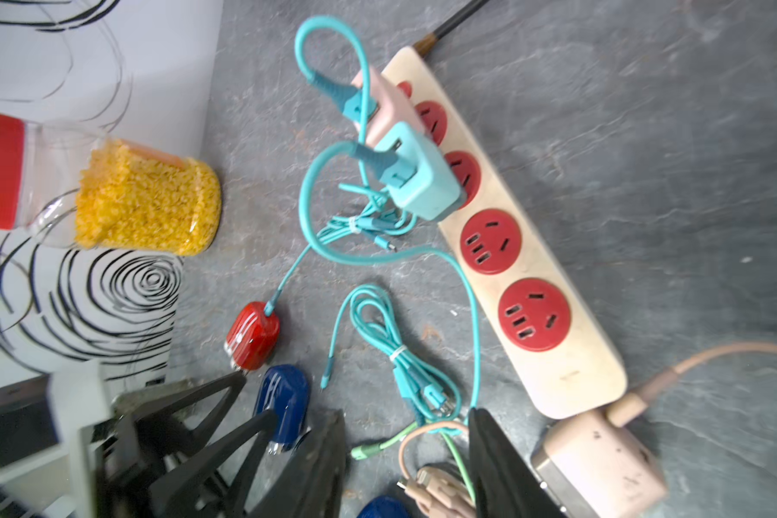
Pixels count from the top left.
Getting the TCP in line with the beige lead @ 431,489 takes sixteen millimetres to the right and one hundred twenty millimetres down.
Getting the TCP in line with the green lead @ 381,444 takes twenty millimetres to the left and one hundred forty-six millimetres down.
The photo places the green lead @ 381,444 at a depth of two hundred thirty-eight millimetres.
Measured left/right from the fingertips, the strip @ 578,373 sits eighty-six millimetres to the right.
